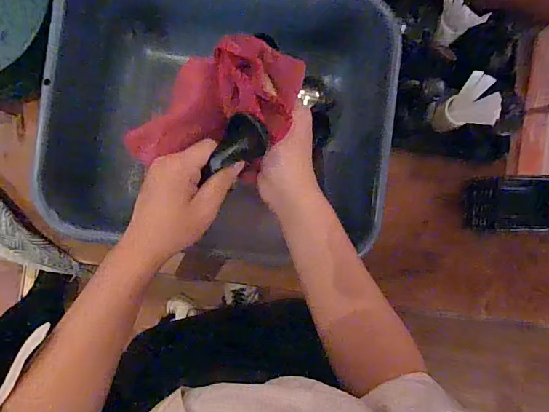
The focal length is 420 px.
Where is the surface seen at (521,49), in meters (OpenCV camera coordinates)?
(0.355, -0.223, 0.615)

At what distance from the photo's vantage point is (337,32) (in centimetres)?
54.8

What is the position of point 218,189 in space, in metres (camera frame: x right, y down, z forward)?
(-0.047, -0.013, 0.365)

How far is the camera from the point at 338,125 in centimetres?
57.4

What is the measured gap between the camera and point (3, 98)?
527 millimetres

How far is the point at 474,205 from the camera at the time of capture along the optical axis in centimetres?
61.5

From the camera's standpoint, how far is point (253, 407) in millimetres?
316

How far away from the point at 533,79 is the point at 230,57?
46.3 cm

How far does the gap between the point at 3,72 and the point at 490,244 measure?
0.67 meters

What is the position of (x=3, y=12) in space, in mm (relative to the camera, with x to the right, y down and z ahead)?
(-312, -222, 508)

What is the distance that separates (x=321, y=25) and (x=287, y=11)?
47mm

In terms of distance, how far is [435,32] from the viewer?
56.0 cm

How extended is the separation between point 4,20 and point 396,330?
550 millimetres

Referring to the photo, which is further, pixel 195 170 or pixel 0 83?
pixel 0 83

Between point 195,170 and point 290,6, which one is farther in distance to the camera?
point 290,6

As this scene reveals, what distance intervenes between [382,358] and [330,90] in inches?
13.86

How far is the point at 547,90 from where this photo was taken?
1.853 ft

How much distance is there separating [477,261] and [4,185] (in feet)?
2.18

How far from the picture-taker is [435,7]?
54.6cm

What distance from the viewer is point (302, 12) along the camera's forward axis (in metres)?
0.55
